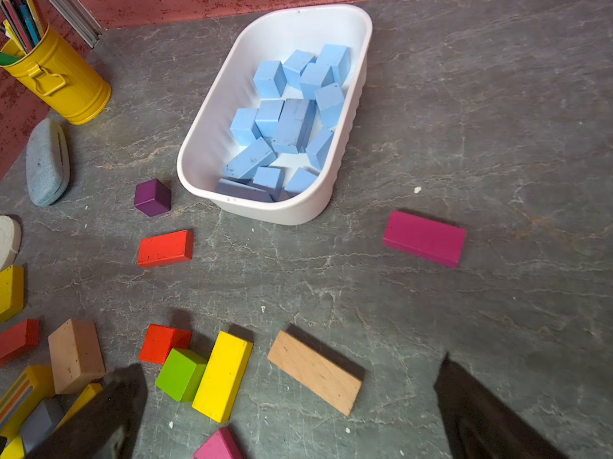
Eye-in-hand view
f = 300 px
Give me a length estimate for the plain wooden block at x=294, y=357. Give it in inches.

2.9

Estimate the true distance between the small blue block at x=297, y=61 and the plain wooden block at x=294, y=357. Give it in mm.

309

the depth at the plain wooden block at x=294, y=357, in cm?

24.4

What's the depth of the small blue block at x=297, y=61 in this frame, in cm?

36.6

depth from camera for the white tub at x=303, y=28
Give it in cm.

36.7

